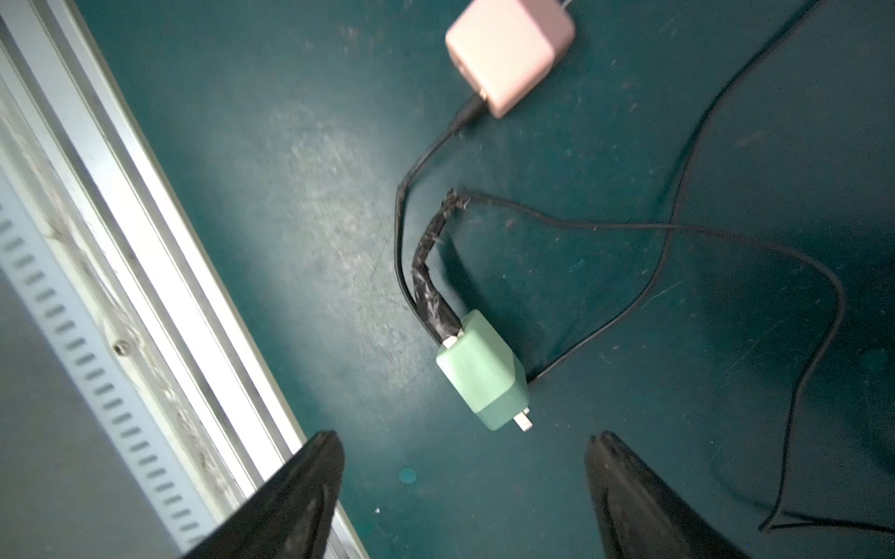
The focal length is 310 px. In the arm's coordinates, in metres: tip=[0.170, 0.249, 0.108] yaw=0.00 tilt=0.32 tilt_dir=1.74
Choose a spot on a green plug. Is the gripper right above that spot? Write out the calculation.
Green plug: at (483, 369)
Spot straight below the gripper: (467, 362)
Gap right in the picture ≈ 0.008 m
Gap up in the picture ≈ -0.003 m
Picture right, in the arm's axes = (cos(yaw), sin(yaw)) = (cos(0.00), sin(0.00)) = (1.000, 0.000)
Picture up, in the arm's axes = (-sin(yaw), cos(yaw)) = (0.000, 1.000)
Move = gap right · picture right + gap up · picture up = 0.008 · (1.000, 0.000) + (-0.003) · (0.000, 1.000) = (0.008, -0.003) m
Target = tip + move = (0.170, 0.249) + (0.008, -0.003) = (0.178, 0.246) m
Length of the move = √(0.008² + (-0.003)²) = 0.009 m
Lined up (within 0.02 m)? 0.009 < 0.02, so yes
